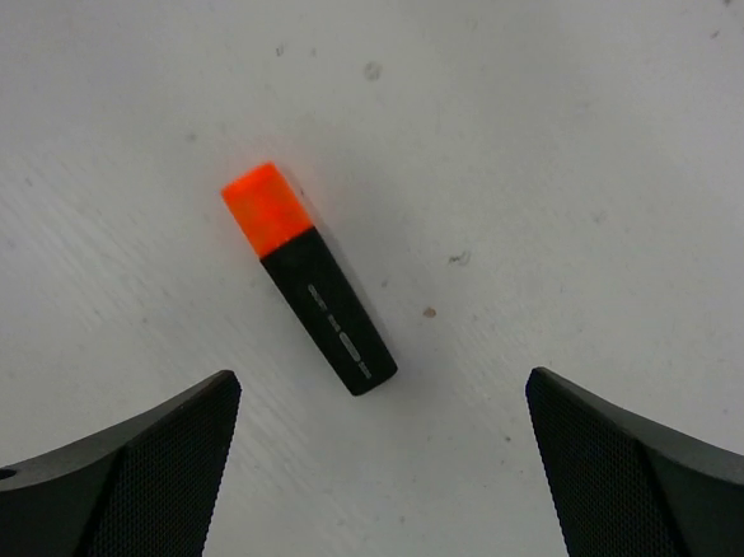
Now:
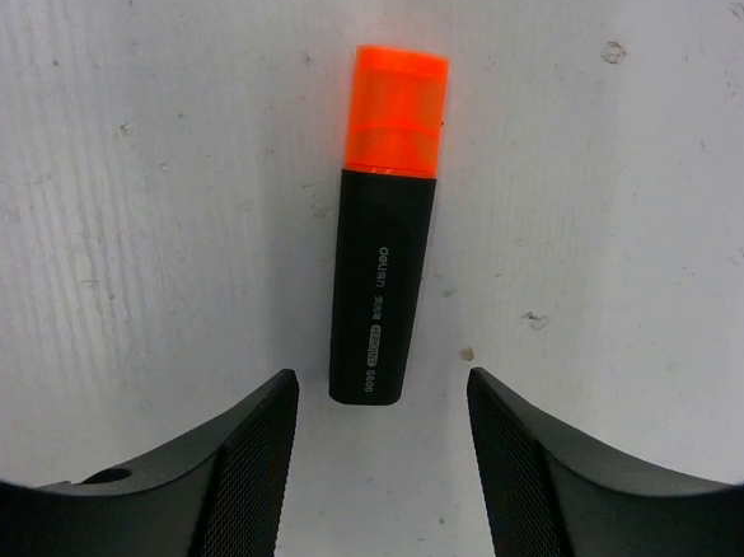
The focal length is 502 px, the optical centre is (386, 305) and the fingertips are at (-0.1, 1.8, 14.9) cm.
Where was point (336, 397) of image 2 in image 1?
[354, 393]
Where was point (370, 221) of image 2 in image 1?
[295, 274]
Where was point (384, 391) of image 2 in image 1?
[382, 372]
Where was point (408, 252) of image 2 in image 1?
[332, 277]
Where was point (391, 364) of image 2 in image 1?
[374, 352]
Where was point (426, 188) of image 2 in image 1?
[312, 236]
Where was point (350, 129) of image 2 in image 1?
[247, 234]
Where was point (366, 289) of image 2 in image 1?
[319, 315]
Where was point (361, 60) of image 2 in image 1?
[226, 196]
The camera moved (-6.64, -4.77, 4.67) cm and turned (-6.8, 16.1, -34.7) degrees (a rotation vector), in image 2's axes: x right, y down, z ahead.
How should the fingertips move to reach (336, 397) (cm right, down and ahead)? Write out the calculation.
Same point in image 1: (354, 393)
Lens distortion: small
Corrected for the turn = (354, 393) rotated by (6.8, -16.1, 34.7) degrees = (185, 261)
Disparity in x = 185 − 336 = -151 px
Pixels from centre = 185 − 386 = -201 px
Depth = (focal length × move right − pixels from centre × move ahead) / disparity = (502 × (-6.64) − (-201) × 4.67) / (-151) = (-3333.28 − (-938.67)) / (-151) = -2394.61 / (-151) = 15.9 cm
Right of the camera = (x − centre x) × depth / focal length = (336 − 386) × 15.9 / 502 = -1.6 cm
Down from the camera = (y − centre y) × depth / focal length = (397 − 305) × 15.9 / 502 = 2.9 cm
Offset = (right, down, depth) − fingertips = (-1.6, 2.9, 15.9) − (-0.1, 1.8, 14.9) = (-1.5, 1.1, 1.0) cm
Would the fingertips close on that exact spot? maybe
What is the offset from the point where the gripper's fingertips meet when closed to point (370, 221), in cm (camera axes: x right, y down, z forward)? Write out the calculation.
Same point in image 1: (295, 274)
Lens distortion: small
Corrected for the turn = (295, 274) rotated by (6.8, -16.1, 34.7) degrees = (201, 115)
Disparity in x = 201 − 370 = -169 px
Pixels from centre = 201 − 386 = -185 px
Depth = (focal length × move right − pixels from centre × move ahead) / disparity = (502 × (-6.64) − (-185) × 4.67) / (-169) = (-3333.28 − (-863.95)) / (-169) = -2469.33 / (-169) = 14.6 cm
Right of the camera = (x − centre x) × depth / focal length = (370 − 386) × 14.6 / 502 = -0.5 cm
Down from the camera = (y − centre y) × depth / focal length = (221 − 305) × 14.6 / 502 = -2.4 cm
Offset = (right, down, depth) − fingertips = (-0.5, -2.4, 14.6) − (-0.1, 1.8, 14.9) = (-0.4, -4.2, -0.3) cm
Would the fingertips close on that exact spot? no
